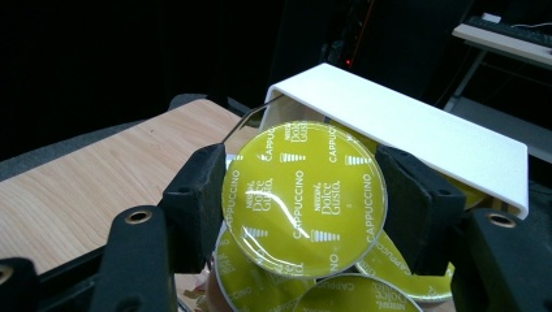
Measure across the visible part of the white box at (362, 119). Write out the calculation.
Real size ≈ 13.8 cm
Edges: (268, 88), (526, 175)
Size in pixels = √((526 − 268)² + (175 − 88)²) = 272 px
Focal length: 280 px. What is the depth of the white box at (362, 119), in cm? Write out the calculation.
Distance = focal length × real size / size in pixels = 280 × 13.8 / 272 = 14.2 cm
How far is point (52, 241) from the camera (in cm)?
33.0
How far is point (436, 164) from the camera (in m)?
0.131
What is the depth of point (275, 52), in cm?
141.7
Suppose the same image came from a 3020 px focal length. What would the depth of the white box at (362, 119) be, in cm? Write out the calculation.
Distance = focal length × real size / size in pixels = 3020 × 13.8 / 272 = 153.2 cm
